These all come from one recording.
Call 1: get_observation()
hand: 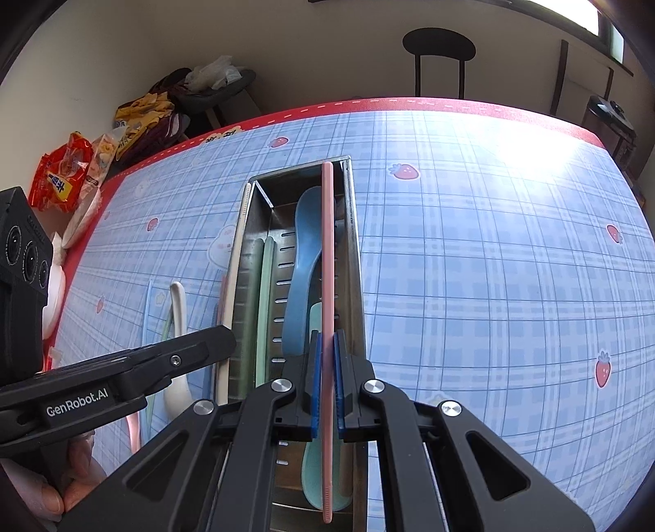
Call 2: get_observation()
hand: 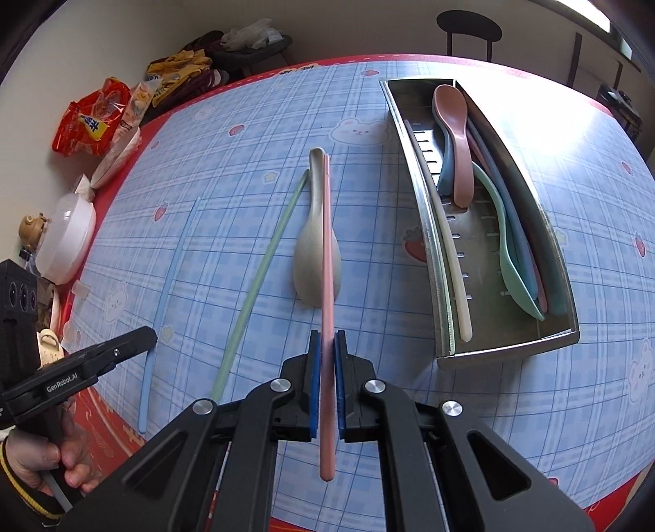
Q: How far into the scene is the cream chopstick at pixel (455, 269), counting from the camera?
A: approx. 158 millimeters
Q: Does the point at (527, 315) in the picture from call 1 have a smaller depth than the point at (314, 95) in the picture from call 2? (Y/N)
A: Y
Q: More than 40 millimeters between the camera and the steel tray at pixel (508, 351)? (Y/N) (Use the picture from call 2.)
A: Y
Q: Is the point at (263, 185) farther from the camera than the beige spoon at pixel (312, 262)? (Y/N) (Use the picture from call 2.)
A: Y
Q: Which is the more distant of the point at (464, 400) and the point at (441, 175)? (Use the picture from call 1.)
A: the point at (441, 175)
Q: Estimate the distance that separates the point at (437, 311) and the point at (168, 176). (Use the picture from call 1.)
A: approx. 469 millimeters
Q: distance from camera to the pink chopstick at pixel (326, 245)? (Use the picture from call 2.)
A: approx. 154 millimeters
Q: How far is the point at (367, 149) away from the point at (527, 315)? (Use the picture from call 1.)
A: approx. 234 millimeters
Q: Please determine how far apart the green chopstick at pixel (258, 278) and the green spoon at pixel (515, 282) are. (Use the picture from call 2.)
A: approx. 190 millimeters
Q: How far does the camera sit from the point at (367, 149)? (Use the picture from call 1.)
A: approx. 260 millimeters
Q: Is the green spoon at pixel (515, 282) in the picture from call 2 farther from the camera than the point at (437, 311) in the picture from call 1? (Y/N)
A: N
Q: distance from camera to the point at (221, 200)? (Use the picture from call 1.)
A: approx. 284 millimeters
